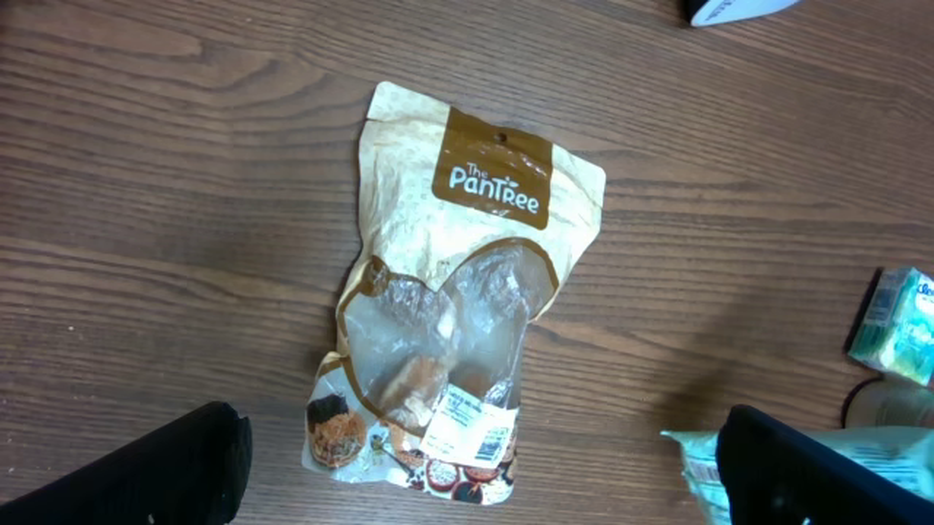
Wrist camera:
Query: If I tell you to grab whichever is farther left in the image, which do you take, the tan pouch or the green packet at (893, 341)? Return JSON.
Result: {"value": "the tan pouch"}
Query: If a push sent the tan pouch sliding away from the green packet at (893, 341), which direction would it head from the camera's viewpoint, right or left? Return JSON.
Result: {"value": "left"}
